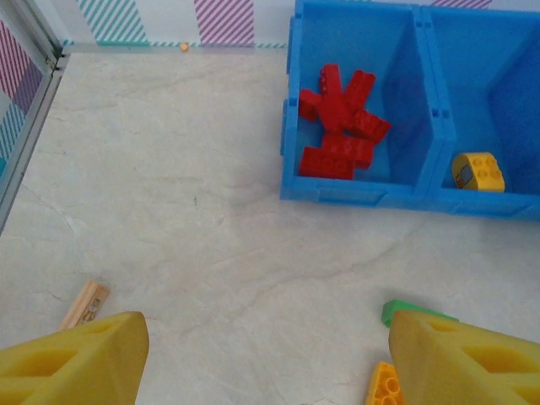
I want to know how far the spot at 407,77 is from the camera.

391 mm

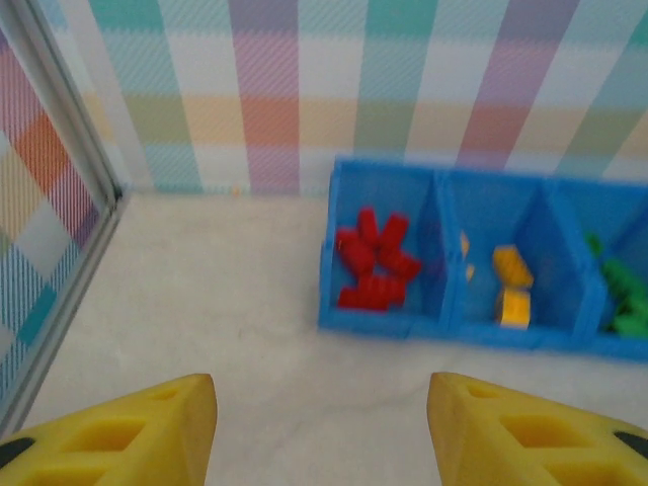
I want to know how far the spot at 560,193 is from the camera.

540 mm

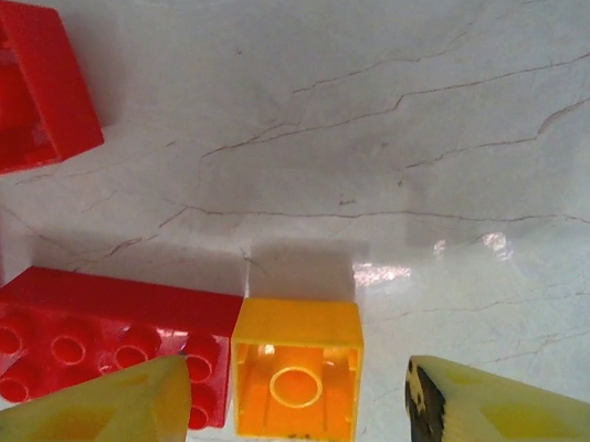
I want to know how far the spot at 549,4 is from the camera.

94 mm

